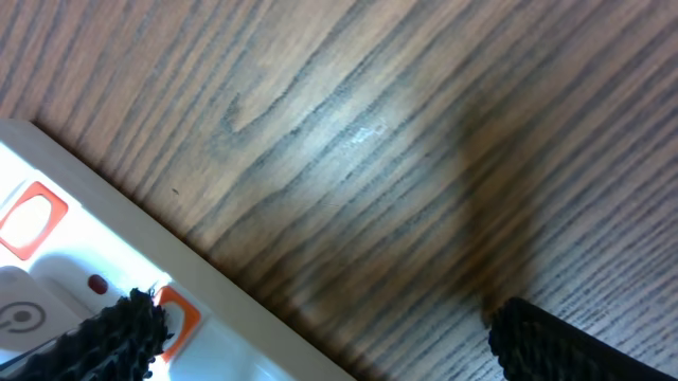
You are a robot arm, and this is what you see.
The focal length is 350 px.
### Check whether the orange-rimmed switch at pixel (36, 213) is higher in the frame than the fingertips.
yes

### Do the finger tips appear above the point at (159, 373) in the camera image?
yes

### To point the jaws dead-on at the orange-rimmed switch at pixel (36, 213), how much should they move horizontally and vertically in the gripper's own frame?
93 millimeters to the left, then 20 millimeters up

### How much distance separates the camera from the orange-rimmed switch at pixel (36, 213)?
106 millimeters

